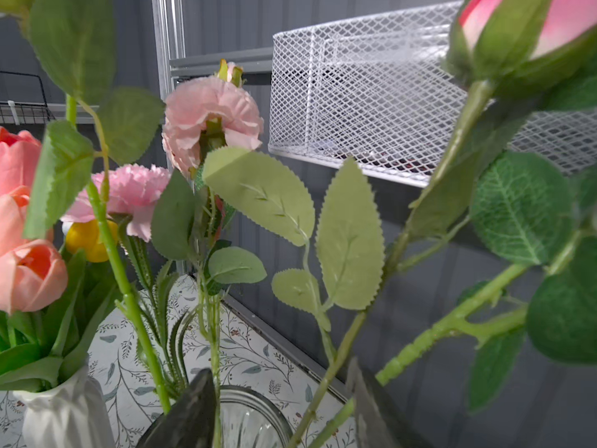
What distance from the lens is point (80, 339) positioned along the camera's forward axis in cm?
22.6

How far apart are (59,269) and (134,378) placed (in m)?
0.383

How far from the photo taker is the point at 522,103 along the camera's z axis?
10.2 cm

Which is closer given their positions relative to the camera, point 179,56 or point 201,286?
point 201,286

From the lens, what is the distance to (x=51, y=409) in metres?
0.227

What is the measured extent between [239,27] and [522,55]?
19.14 inches

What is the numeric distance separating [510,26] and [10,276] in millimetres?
222

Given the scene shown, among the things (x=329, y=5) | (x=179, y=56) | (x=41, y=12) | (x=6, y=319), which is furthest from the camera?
(x=179, y=56)

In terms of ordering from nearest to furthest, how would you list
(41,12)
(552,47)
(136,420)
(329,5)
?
1. (552,47)
2. (41,12)
3. (329,5)
4. (136,420)

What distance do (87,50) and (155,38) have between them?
0.579m

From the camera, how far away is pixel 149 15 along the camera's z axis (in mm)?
567

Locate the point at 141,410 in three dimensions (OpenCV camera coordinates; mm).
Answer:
(-226, 250, 394)

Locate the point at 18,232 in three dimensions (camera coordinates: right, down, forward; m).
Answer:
(-0.162, 0.004, 0.156)

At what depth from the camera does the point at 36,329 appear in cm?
18.0

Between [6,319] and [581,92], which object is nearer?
[581,92]

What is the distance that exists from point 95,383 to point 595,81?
38.8cm

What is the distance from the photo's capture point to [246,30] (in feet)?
1.499

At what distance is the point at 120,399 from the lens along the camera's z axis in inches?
16.00

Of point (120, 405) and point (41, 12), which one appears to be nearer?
point (41, 12)

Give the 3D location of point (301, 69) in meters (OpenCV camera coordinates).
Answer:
(0.002, -0.135, 0.264)

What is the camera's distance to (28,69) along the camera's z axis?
45.2 cm

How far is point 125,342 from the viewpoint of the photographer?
1.646 feet

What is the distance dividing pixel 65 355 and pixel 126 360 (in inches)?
11.39
